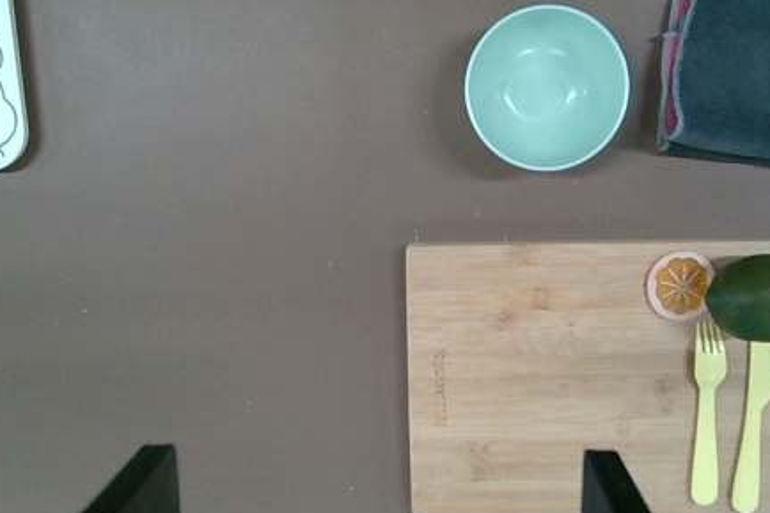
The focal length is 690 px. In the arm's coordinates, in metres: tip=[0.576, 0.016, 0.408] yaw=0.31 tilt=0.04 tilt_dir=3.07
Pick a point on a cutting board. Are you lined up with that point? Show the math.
Cutting board: pixel (543, 359)
Going straight down, the gripper lands at: (432, 237)
Gap right in the picture ≈ 0.092 m
Gap up in the picture ≈ -0.102 m
Picture right, in the arm's axes = (cos(yaw), sin(yaw)) = (cos(0.31), sin(0.31)) = (0.952, 0.305)
Picture up, in the arm's axes = (-sin(yaw), cos(yaw)) = (-0.305, 0.952)
Move = gap right * picture right + gap up * picture up = 0.092 * (0.952, 0.305) + (-0.102) * (-0.305, 0.952) = (0.119, -0.069) m
Goal = tip + move = (0.576, 0.016) + (0.119, -0.069) = (0.695, -0.053) m
Distance to move = sqrt(0.119^2 + (-0.069)^2) = 0.138 m
Lined up (within 0.02 m)? 0.138 >= 0.02, so no
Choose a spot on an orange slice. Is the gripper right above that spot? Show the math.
Orange slice: pixel (678, 283)
Going straight down, the gripper lands at: (432, 237)
Gap right in the picture ≈ 0.199 m
Gap up in the picture ≈ -0.037 m
Picture right, in the arm's axes = (cos(yaw), sin(yaw)) = (cos(0.31), sin(0.31)) = (0.952, 0.305)
Picture up, in the arm's axes = (-sin(yaw), cos(yaw)) = (-0.305, 0.952)
Move = gap right * picture right + gap up * picture up = 0.199 * (0.952, 0.305) + (-0.037) * (-0.305, 0.952) = (0.201, 0.025) m
Goal = tip + move = (0.576, 0.016) + (0.201, 0.025) = (0.777, 0.041) m
Distance to move = sqrt(0.201^2 + 0.025^2) = 0.203 m
Lined up (within 0.02 m)? 0.203 >= 0.02, so no
